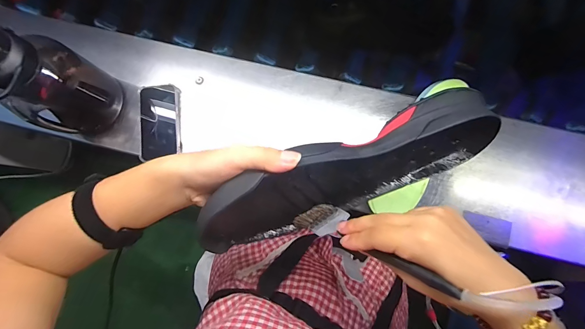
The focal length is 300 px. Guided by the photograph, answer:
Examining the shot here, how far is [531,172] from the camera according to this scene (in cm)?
55.0

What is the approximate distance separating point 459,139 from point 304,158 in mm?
185

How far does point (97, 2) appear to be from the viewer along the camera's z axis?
717 mm

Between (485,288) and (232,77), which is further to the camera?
(232,77)

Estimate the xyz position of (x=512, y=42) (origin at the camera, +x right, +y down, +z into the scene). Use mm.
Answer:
(506, -283, 668)

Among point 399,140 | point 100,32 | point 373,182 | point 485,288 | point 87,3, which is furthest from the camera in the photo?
point 87,3

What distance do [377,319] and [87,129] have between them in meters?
0.624

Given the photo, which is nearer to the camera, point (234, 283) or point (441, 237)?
point (441, 237)

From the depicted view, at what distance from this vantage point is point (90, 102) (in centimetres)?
58.1

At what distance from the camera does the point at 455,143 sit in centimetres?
32.2

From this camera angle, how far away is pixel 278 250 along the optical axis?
477mm

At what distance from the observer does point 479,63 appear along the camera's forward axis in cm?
67.8

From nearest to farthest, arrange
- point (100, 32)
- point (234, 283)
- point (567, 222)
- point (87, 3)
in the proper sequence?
point (234, 283)
point (567, 222)
point (100, 32)
point (87, 3)

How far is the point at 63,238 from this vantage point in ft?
0.905

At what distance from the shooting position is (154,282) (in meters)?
1.057

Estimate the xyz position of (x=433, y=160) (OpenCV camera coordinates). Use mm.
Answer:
(159, -5, 333)

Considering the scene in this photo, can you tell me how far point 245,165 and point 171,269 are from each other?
3.290 feet

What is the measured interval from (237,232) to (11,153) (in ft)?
3.953

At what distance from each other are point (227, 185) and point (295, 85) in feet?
1.271

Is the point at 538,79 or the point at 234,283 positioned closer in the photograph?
the point at 234,283

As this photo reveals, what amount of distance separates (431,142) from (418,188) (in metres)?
0.237

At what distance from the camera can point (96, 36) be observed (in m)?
0.631

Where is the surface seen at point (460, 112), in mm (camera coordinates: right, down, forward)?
(153, -48, 266)
